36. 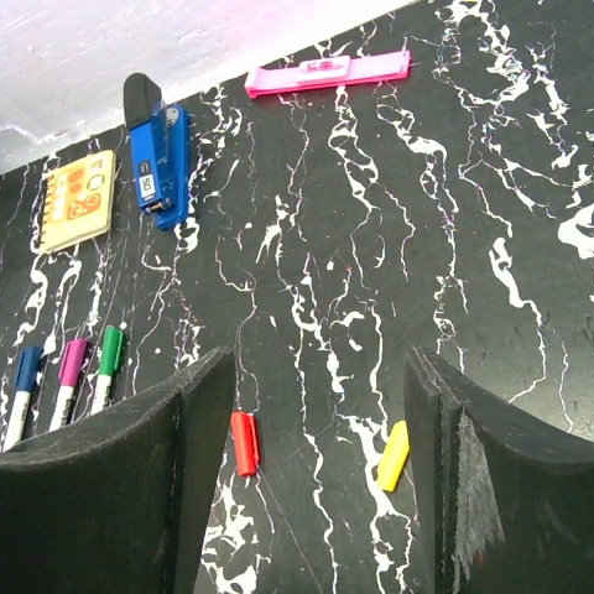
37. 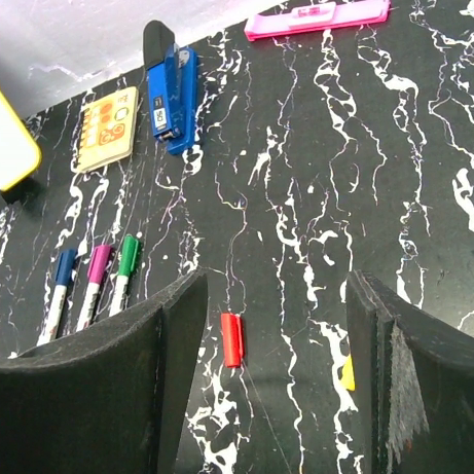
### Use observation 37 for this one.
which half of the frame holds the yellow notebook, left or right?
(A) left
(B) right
(A)

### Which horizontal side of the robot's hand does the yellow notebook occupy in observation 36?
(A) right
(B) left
(B)

